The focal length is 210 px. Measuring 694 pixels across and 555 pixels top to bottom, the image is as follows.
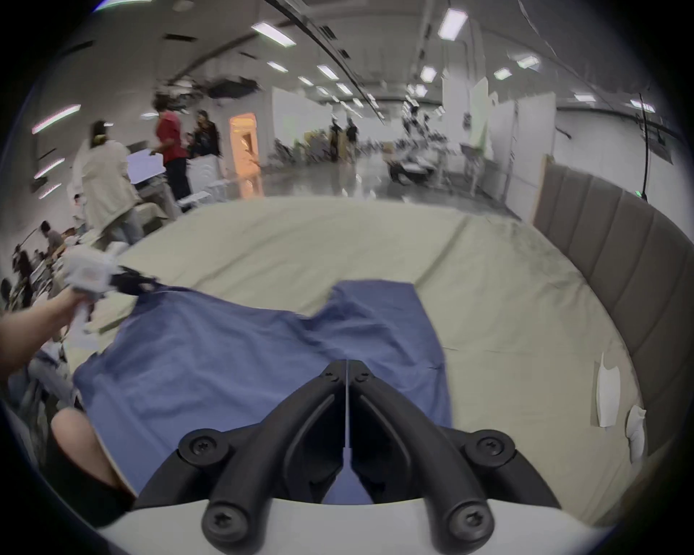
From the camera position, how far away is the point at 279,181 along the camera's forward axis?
436.5 cm

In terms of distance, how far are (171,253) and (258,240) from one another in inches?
13.84

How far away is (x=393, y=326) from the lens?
0.289 m

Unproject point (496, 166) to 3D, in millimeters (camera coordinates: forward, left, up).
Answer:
(2533, -2520, 1875)

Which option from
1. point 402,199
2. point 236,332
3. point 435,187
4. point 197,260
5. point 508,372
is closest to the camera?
point 508,372

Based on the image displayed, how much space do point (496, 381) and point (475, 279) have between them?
0.794 ft

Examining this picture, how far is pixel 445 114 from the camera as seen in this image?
3.930 meters

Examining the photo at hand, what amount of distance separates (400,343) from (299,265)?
279mm

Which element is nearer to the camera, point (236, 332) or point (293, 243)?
point (236, 332)

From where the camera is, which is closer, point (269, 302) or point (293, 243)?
point (269, 302)

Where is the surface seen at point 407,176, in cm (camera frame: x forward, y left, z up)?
(329.5, -108.8, 181.3)

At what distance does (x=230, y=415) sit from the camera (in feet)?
0.608

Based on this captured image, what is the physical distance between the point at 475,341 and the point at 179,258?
30.51 inches

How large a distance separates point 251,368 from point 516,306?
1.573ft

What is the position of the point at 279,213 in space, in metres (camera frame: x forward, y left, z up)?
(0.761, 0.268, 0.254)

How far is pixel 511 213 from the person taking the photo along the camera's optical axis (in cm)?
224.5

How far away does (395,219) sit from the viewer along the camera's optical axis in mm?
676

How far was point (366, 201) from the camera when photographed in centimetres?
86.6

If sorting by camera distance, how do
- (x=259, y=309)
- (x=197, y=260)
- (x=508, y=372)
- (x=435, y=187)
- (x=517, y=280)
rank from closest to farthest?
(x=508, y=372) < (x=259, y=309) < (x=517, y=280) < (x=197, y=260) < (x=435, y=187)

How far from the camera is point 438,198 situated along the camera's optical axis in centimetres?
276.2

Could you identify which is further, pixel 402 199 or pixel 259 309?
pixel 402 199

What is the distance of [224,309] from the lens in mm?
330

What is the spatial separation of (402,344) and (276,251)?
38.4 cm
